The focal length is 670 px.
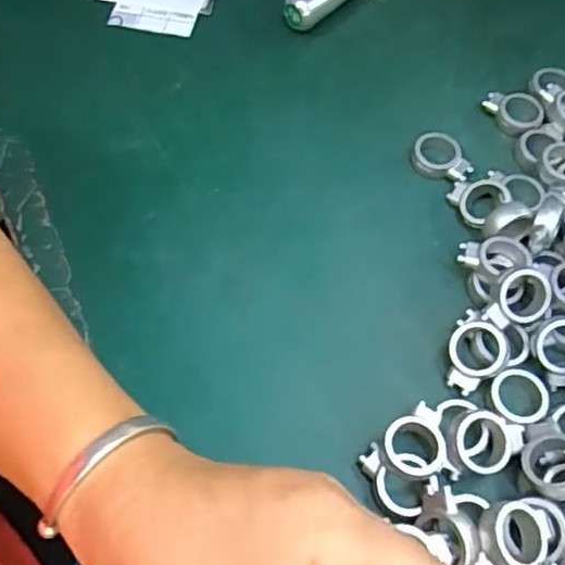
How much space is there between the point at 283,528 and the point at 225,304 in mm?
165

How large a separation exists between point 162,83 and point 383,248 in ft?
0.56

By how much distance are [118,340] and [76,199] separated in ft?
0.29

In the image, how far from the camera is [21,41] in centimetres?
42.5

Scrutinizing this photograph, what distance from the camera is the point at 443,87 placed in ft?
1.31

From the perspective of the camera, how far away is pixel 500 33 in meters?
0.43

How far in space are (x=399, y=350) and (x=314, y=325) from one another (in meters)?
0.04

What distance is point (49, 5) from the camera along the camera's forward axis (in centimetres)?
43.7

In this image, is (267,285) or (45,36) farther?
(45,36)

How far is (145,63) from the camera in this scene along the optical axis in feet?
1.36

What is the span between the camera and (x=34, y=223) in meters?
0.35

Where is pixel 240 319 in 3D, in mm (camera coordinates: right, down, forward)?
(-21, 19, 335)

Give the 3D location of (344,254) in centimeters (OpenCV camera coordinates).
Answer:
(3.3, -1.5, 35.1)

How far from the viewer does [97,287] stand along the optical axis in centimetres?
33.4

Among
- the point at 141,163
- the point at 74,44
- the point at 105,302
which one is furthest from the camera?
the point at 74,44

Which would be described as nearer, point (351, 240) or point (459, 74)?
point (351, 240)

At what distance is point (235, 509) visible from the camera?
193 millimetres

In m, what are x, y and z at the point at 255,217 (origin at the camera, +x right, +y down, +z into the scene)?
(-0.014, -0.035, 0.360)

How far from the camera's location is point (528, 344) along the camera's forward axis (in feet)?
1.03

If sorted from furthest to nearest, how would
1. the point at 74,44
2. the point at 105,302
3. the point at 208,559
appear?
the point at 74,44 → the point at 105,302 → the point at 208,559

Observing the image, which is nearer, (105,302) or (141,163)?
(105,302)

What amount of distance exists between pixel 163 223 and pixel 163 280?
34 millimetres

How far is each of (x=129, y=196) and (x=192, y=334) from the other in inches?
3.51
